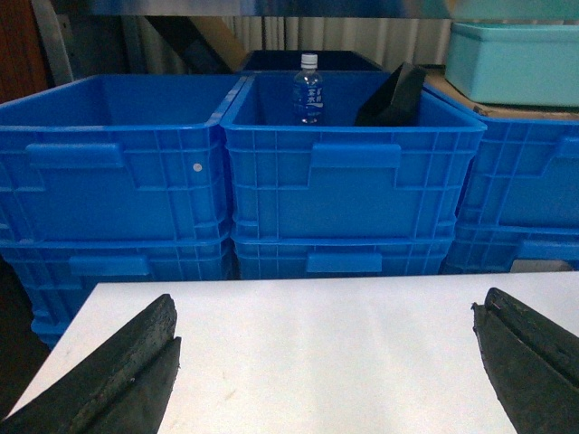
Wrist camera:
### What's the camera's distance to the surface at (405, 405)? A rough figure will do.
Depth: 35 centimetres.

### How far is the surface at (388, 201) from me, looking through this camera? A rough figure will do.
About 47 centimetres from the camera.

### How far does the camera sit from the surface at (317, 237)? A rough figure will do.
It's 50 centimetres away.

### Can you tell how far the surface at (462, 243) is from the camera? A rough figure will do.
Approximately 56 centimetres.

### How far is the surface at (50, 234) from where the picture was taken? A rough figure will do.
The camera is 48 centimetres from the surface at (50, 234).

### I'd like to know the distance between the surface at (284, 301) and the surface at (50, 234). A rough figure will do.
Estimated: 32 centimetres.

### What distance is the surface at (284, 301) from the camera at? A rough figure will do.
I'd say 47 centimetres.

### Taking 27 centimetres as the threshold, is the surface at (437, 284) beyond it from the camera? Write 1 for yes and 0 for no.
1

